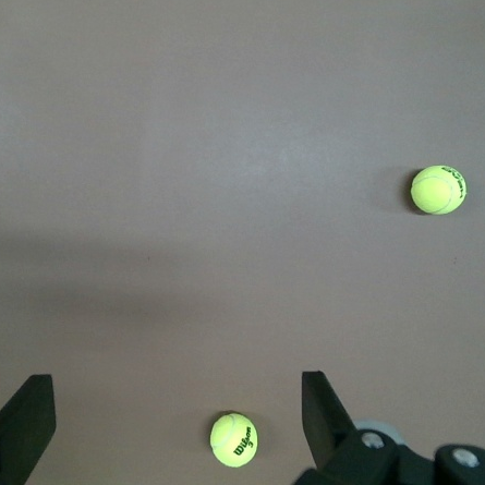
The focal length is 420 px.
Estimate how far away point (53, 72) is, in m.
0.593
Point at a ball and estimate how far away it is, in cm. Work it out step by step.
Position in the image: (233, 433)
Opposite edges: (210, 440), (256, 440)
Size in pixels = 256 - 210 = 46 px
True size ~ 6.4 cm
Depth = focal length * true size / size in pixels = 420 * 6.4 / 46 = 58.4 cm
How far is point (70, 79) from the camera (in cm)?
59.3
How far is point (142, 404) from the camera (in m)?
0.631
